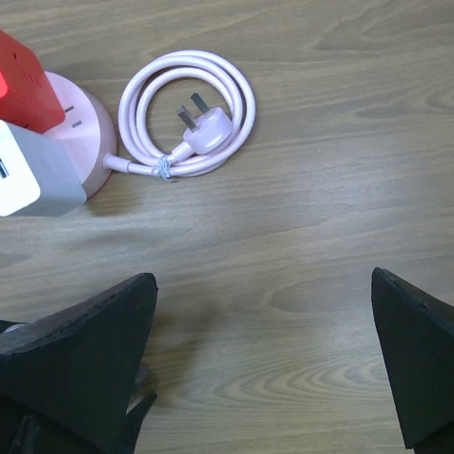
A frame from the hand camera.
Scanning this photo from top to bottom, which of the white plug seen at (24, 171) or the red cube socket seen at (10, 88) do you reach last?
The white plug.
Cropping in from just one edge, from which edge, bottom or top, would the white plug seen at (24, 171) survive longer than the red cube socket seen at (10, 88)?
Top.
